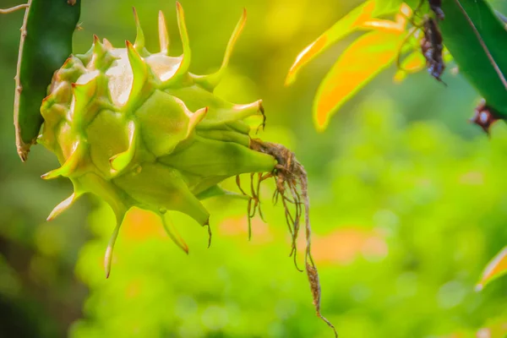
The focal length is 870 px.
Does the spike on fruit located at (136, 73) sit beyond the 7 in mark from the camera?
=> Yes
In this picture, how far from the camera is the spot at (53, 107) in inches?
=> Roughly 15.8 in
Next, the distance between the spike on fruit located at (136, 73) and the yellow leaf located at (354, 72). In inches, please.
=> Roughly 6.8 in
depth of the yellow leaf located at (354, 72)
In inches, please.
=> Roughly 20.3 in
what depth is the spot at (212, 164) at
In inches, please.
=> Roughly 15.7 in
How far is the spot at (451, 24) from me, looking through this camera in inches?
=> Roughly 17.1 in
